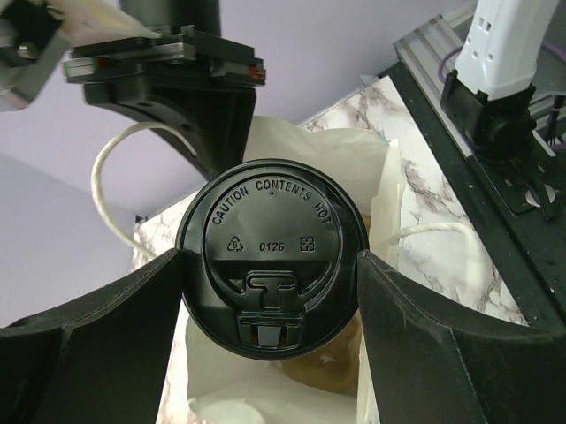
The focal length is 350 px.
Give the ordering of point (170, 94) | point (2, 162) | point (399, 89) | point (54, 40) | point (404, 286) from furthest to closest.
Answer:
point (2, 162), point (399, 89), point (170, 94), point (54, 40), point (404, 286)

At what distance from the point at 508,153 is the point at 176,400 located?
2.148 feet

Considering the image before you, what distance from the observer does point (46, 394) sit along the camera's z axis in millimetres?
63

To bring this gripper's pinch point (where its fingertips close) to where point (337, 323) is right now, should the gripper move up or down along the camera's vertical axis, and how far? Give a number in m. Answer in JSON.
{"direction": "down", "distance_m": 0.025}

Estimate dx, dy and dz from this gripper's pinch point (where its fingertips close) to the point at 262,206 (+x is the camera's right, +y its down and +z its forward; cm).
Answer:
(-0.4, -2.3, 0.1)

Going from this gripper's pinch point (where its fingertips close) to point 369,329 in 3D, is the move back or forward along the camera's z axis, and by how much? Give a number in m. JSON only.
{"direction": "back", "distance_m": 0.023}

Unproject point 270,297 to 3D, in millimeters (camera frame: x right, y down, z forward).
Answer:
(-6, 34, 143)

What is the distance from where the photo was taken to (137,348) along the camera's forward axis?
10.0 cm

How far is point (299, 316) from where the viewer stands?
14.2 cm

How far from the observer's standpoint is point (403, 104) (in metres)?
0.598

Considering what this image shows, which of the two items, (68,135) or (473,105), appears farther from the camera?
(68,135)

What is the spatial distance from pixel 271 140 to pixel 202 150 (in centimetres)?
8.0

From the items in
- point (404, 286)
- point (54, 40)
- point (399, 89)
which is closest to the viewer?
point (404, 286)

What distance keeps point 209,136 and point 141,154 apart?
0.615 m

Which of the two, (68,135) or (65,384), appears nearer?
(65,384)

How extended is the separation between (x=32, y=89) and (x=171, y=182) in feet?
2.457

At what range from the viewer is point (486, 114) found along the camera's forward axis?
0.368m

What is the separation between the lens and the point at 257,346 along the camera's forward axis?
14.1 cm

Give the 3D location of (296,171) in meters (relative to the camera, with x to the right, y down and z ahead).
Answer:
(0.005, -0.020, 0.152)

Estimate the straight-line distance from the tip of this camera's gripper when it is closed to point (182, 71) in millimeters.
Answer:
112

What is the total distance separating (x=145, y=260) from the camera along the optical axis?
0.822m

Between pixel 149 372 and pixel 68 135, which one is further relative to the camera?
pixel 68 135

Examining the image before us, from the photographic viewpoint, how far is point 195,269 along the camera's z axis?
0.146 metres

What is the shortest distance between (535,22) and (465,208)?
0.239m

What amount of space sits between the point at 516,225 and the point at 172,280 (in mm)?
451

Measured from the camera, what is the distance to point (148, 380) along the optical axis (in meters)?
0.107

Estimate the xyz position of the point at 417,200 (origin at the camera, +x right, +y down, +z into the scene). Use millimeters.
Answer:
(198, -23, 516)
